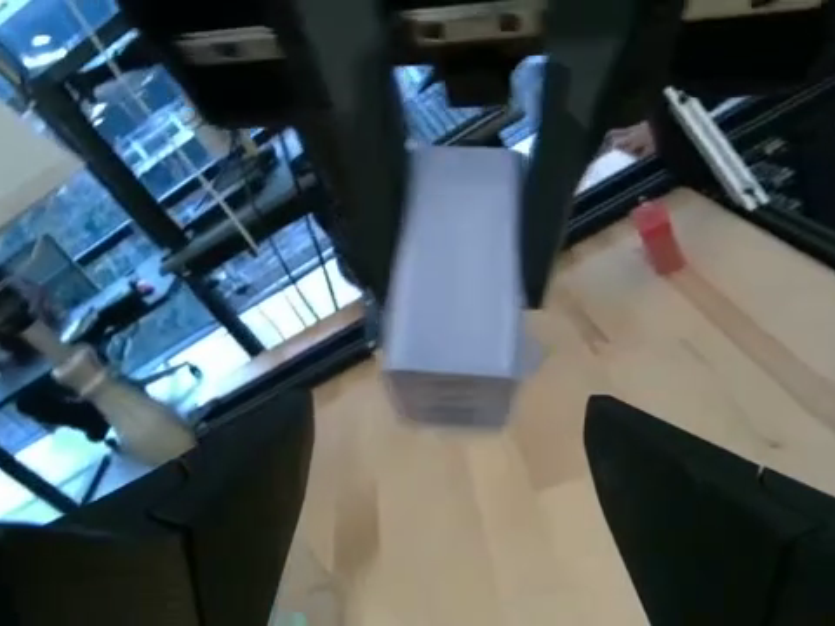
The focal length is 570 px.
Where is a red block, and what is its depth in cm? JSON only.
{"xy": [651, 216], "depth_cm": 52.6}
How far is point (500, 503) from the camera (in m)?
0.44
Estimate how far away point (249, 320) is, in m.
2.55
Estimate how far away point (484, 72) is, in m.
0.17
